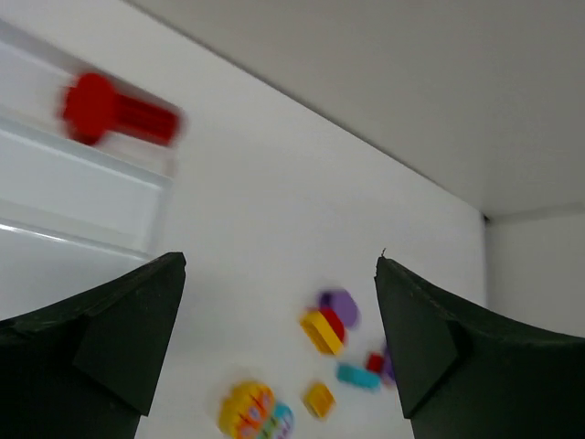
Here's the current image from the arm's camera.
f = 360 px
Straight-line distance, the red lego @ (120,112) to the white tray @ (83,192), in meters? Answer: 0.085m.
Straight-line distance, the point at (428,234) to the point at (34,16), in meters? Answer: 0.689m.
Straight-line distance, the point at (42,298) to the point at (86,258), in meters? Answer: 0.048m.
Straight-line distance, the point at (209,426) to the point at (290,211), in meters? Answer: 0.279m.
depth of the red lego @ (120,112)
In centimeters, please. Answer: 34.7cm.
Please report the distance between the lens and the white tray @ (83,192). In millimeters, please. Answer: 340mm.
